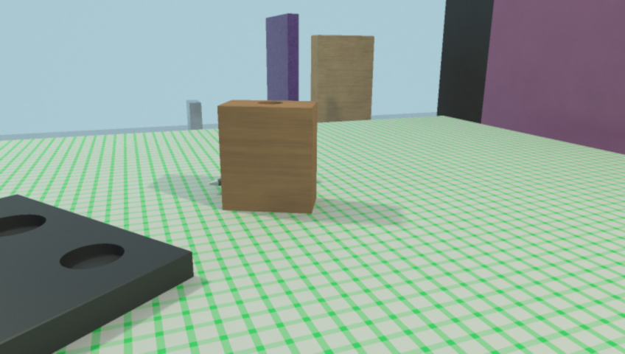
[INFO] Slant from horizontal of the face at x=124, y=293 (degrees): 90
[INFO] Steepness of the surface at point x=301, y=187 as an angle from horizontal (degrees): 90
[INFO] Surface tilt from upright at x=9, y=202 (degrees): 90
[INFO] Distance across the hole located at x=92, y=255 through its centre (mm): 29
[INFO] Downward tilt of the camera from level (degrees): 16
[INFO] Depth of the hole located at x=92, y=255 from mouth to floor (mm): 6
